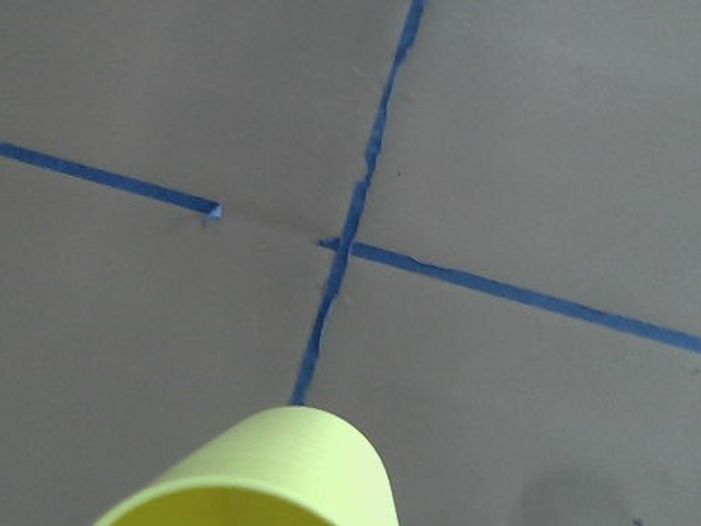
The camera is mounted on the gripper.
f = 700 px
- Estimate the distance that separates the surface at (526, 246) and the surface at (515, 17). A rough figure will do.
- 15 cm
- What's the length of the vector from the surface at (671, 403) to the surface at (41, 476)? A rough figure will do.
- 43 cm
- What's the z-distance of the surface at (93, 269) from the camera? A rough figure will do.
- 48 cm
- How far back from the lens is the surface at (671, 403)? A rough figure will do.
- 46 cm
